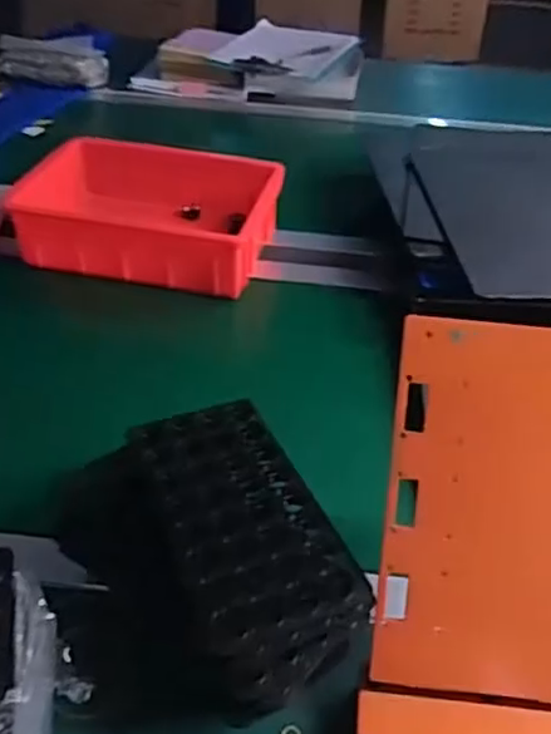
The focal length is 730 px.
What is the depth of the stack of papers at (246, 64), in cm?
139.9
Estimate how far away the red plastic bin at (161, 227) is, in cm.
92.5
